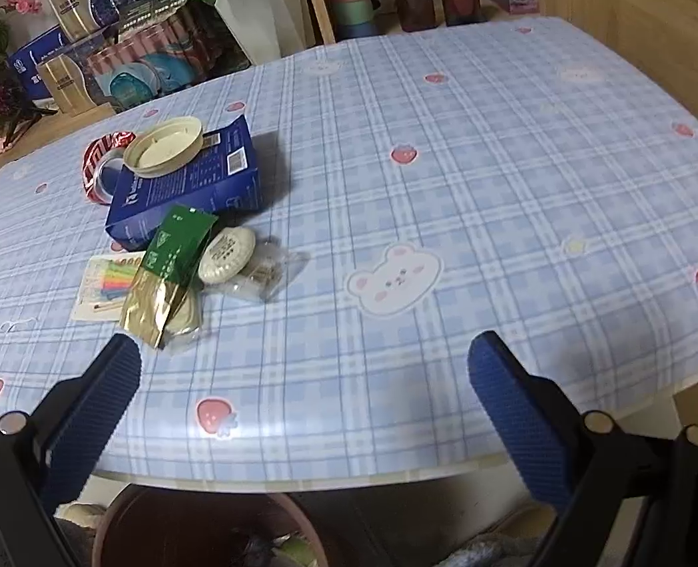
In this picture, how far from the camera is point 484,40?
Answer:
0.496 m.
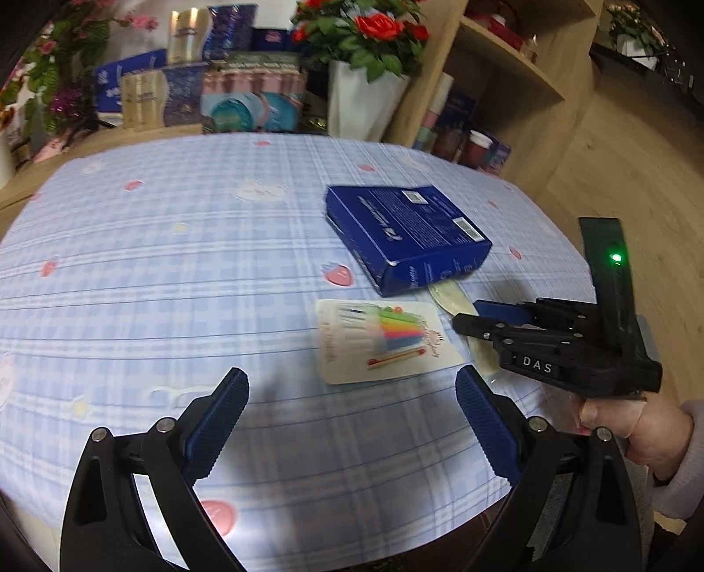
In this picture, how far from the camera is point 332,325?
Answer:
0.202 m.
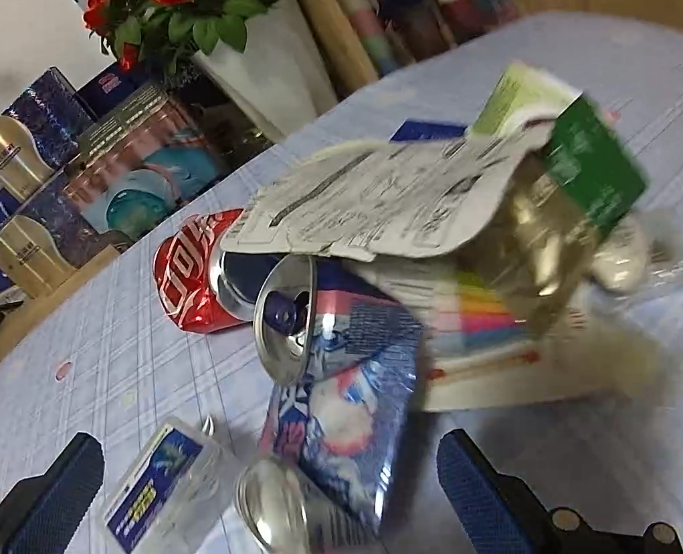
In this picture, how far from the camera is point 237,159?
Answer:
0.633 m.
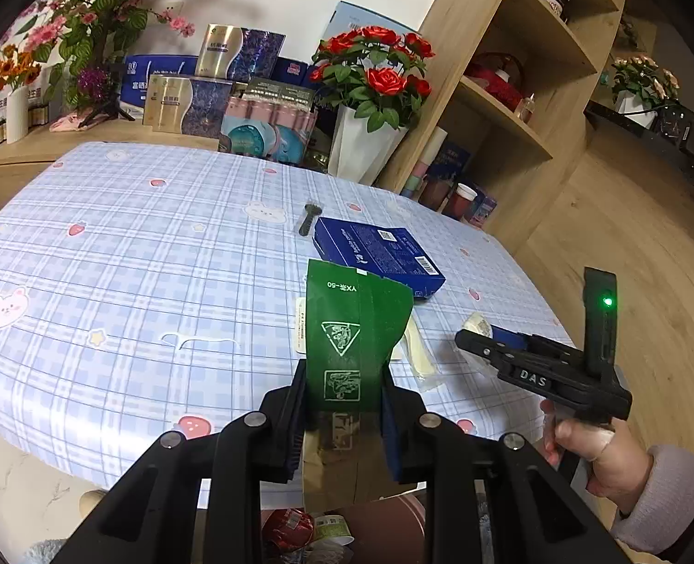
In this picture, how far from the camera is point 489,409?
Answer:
0.284 m.
